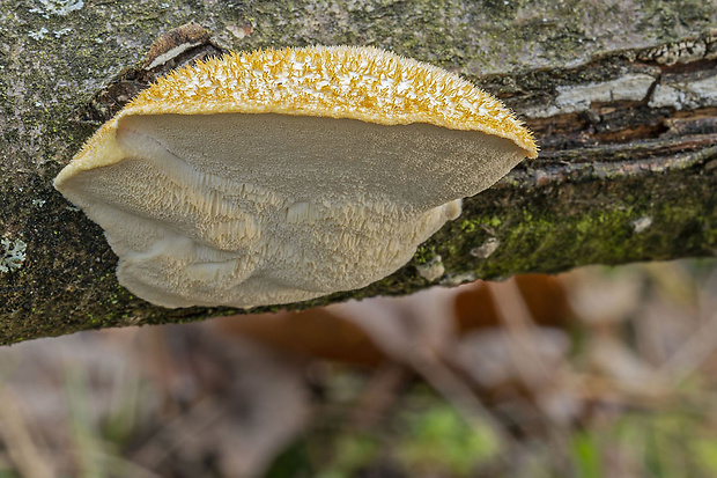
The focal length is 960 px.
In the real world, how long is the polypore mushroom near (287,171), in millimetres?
close to 54 mm
